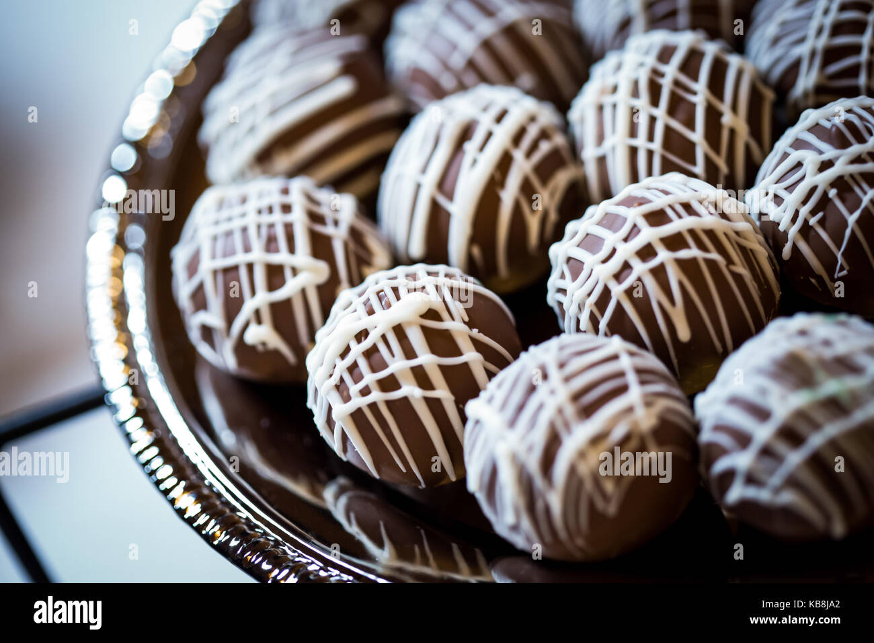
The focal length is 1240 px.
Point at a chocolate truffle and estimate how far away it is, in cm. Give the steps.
Position in the image: (667, 274)
Opposite edges: (549, 253), (778, 294)
Size in pixels = √((778 − 549)² + (294 − 253)²) = 233 px
Actual size ≈ 3.4 cm
Distance = focal length × actual size / size in pixels = 1240 × 3.4 / 233 = 18.1 cm
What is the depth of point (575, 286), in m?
0.18
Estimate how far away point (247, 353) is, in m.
0.20
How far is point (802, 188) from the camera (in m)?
0.18
